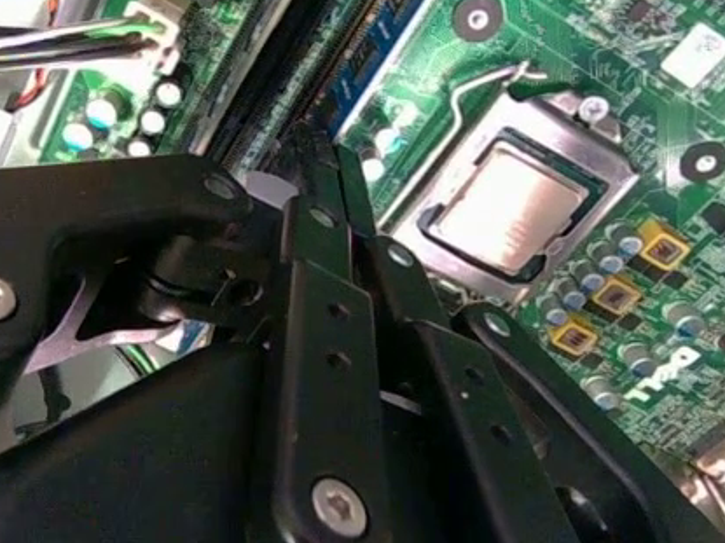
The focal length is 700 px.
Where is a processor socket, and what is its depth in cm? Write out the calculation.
Location: (514, 196)
Opposite edges: (439, 275), (581, 126)
Apparent size = sqrt((581 - 439)^2 + (275 - 126)^2) = 206 px
True size: about 5.6 cm
Distance = focal length * true size / apparent size = 700 * 5.6 / 206 = 19.0 cm
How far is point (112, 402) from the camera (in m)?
0.074
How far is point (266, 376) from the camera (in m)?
0.084
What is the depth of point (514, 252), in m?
0.194
